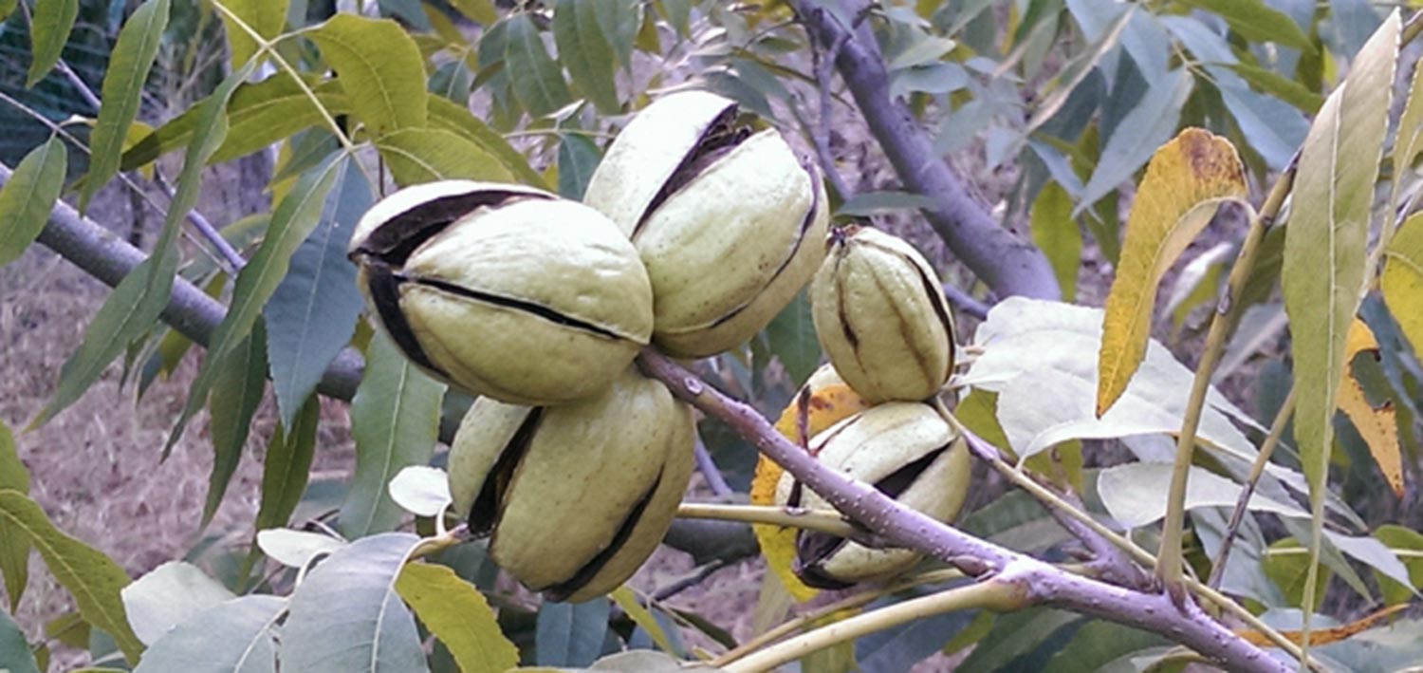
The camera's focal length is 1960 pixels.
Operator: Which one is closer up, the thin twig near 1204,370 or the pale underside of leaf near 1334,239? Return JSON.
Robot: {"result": "pale underside of leaf"}
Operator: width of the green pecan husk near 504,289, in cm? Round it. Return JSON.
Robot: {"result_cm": 3}
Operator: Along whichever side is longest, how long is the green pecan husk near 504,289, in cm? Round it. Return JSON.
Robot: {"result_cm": 5}
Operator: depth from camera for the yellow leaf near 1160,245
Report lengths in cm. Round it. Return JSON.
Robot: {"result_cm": 33}
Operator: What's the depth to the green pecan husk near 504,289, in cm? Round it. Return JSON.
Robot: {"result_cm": 31}
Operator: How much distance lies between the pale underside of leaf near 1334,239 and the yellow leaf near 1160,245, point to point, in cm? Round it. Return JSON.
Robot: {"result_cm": 6}
